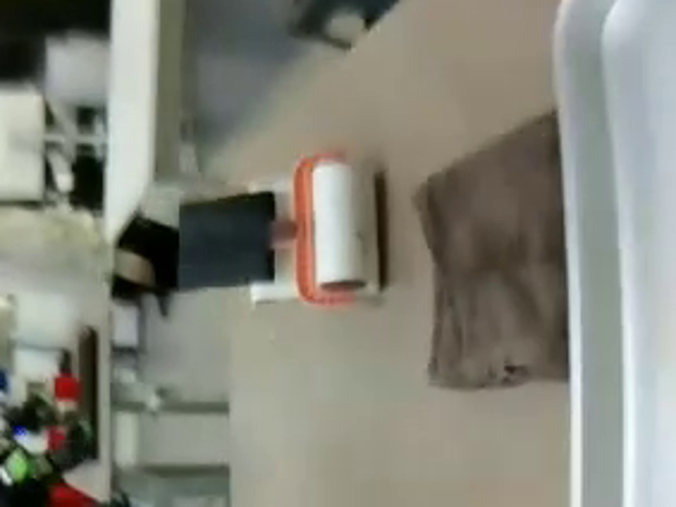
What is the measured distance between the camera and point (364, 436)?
752 mm

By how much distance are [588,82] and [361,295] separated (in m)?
0.33

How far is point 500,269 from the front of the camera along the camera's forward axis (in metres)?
0.56

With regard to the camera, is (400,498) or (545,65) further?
(400,498)

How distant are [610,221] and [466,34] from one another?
0.22 m

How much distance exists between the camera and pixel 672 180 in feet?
1.42

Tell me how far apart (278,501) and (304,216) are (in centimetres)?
37.3

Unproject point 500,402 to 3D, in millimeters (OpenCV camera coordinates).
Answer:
(108, 96, 563)

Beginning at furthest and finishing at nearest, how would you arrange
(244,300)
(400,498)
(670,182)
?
(244,300), (400,498), (670,182)

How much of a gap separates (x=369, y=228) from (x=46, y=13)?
19.777 feet

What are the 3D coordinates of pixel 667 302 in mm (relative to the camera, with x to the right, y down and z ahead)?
(171, 22, 431)

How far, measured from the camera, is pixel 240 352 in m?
1.11

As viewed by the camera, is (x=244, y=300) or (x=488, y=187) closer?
(x=488, y=187)

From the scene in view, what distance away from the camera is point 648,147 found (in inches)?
17.75

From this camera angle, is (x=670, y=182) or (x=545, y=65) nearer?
(x=670, y=182)

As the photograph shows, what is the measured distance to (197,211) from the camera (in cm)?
75.6

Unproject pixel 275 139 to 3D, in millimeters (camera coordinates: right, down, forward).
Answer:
(-71, -134, 1020)

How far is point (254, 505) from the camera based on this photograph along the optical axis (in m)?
1.02

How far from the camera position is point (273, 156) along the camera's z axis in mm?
1030

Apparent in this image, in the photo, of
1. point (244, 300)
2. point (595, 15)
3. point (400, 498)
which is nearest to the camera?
point (595, 15)

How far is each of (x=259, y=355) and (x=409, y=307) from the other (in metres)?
0.39

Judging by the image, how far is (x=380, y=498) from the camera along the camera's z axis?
711 mm

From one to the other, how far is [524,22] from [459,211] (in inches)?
5.43
